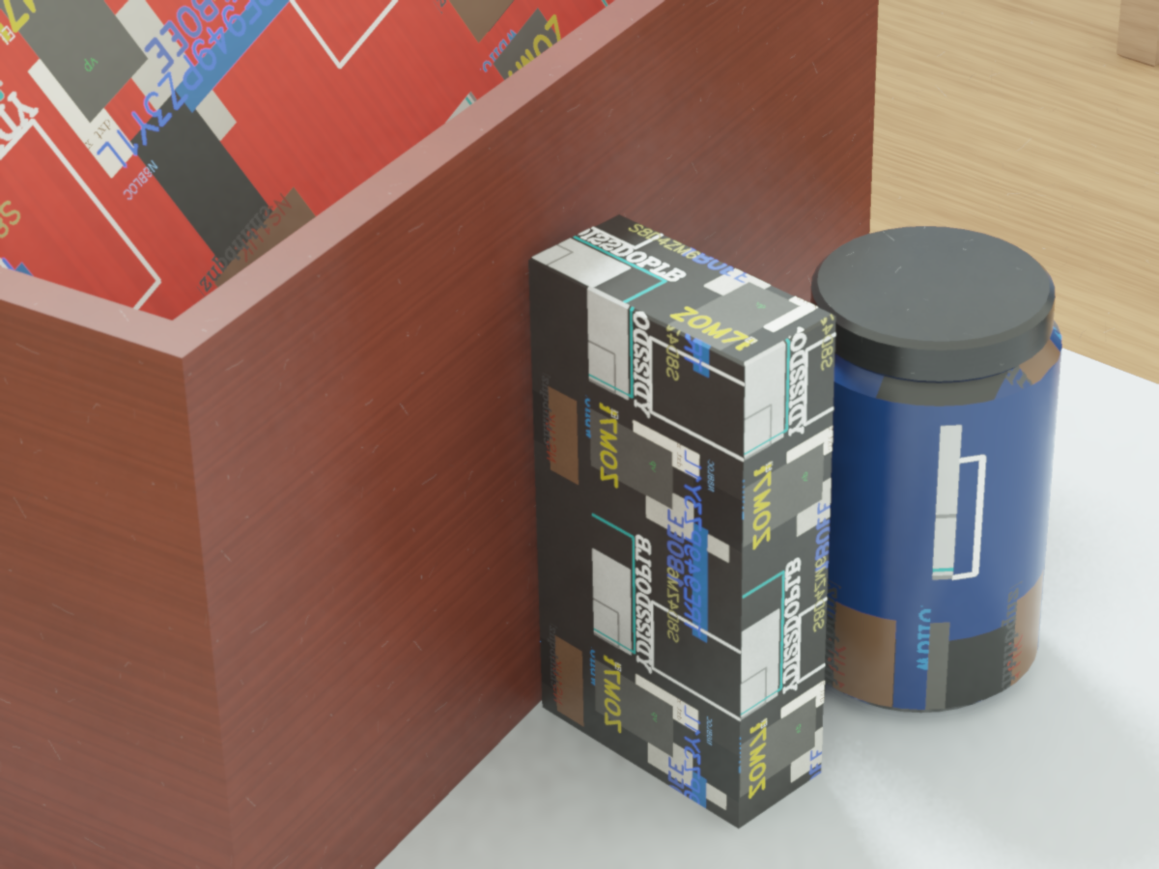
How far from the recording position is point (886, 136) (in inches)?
113.61

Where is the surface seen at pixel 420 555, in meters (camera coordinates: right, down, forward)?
(-0.048, 0.036, 0.916)

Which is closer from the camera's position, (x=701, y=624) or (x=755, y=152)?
(x=701, y=624)

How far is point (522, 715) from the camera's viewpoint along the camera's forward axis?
39.62 inches

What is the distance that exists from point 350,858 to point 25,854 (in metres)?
0.098

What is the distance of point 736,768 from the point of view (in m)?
0.945

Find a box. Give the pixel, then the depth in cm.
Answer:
(682, 513), 91.3 cm

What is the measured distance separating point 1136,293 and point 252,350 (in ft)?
6.279

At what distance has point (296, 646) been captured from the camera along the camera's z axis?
0.868m

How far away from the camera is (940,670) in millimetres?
989

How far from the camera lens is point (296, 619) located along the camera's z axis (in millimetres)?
864

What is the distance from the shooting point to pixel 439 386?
899 millimetres

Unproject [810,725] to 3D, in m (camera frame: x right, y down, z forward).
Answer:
(0.073, 0.092, 0.964)

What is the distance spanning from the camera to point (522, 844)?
0.954 m

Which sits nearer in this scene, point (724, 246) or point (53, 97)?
point (53, 97)

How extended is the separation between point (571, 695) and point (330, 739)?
0.119 m

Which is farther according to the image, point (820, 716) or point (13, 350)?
point (820, 716)

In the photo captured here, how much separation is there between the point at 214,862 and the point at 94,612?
0.274ft
